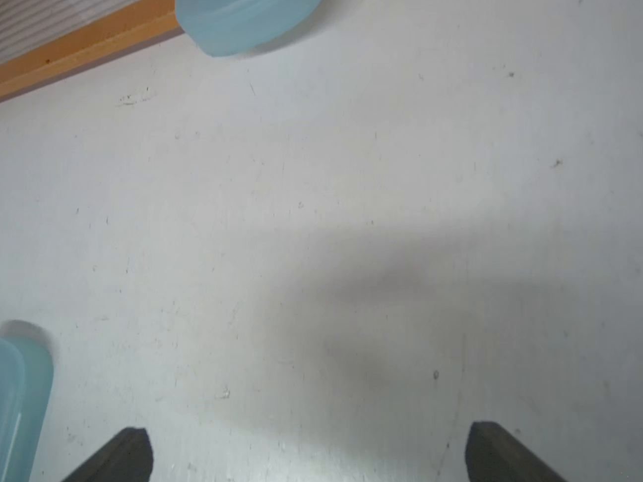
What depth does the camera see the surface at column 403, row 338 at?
13.5 cm
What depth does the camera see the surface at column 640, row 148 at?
12.8 cm
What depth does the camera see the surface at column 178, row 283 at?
16.9 cm
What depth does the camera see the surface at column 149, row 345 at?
16.7 cm
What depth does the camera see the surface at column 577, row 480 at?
11.3 cm
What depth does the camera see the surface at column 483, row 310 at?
13.0 cm
